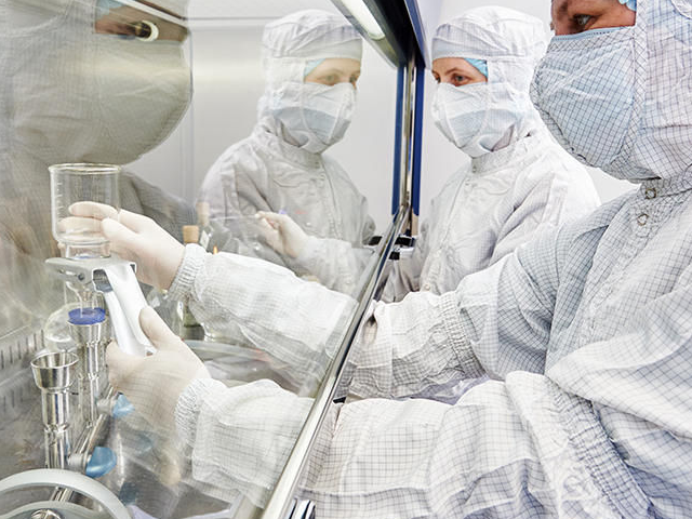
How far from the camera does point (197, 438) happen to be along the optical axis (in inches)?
21.3

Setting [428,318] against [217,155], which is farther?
[428,318]

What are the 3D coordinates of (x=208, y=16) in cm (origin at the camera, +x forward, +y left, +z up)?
(50, 12, 22)

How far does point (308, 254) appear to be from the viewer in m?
0.95

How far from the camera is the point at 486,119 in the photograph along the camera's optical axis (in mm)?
1757

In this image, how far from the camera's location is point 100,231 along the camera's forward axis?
19.3 inches

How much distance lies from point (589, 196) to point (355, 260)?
0.83 metres

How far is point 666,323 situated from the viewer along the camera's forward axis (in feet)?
2.03

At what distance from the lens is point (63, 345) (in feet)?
1.73

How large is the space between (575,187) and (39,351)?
1.48 m

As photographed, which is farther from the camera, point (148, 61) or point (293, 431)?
point (293, 431)

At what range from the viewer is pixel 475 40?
1737 mm

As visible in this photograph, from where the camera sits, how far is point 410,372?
1.05m

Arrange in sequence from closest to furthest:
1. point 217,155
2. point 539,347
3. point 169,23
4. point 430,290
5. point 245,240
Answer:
point 169,23 → point 217,155 → point 245,240 → point 539,347 → point 430,290

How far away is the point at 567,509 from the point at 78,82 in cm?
60

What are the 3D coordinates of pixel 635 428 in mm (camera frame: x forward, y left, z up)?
(582, -289, -167)

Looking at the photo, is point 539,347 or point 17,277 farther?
point 539,347

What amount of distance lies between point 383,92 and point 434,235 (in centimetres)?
51

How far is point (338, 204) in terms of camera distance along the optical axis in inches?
46.2

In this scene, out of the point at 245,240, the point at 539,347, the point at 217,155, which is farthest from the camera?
the point at 539,347

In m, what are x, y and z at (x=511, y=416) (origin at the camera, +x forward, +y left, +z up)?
(0.62, -0.18, -0.17)

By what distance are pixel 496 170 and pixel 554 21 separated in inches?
39.5

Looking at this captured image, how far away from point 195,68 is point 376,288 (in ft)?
3.02
